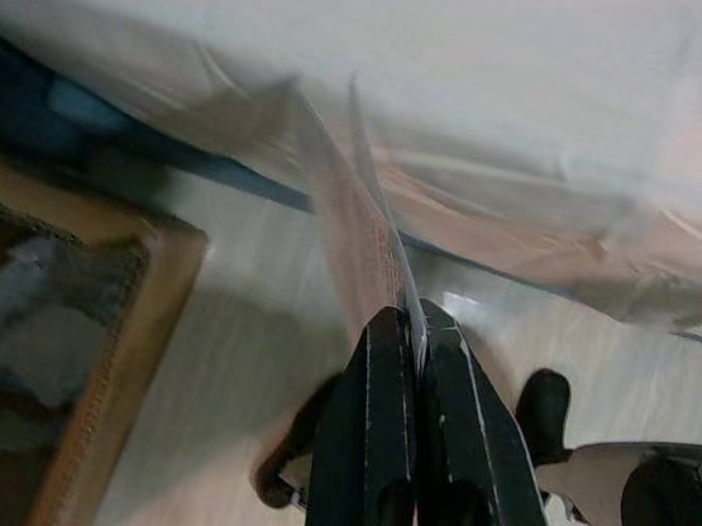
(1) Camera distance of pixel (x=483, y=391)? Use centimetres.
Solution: Roughly 7.3 cm from the viewpoint.
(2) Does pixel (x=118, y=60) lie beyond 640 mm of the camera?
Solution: no
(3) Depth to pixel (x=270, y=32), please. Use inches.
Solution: 9.0 in from the camera.
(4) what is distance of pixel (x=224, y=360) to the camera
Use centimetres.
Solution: Pixel (x=224, y=360) sits about 63.9 cm away.
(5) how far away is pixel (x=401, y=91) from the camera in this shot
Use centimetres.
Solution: 23.3 cm.
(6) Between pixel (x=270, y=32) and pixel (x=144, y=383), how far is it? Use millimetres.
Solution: Around 468 mm, point to point.
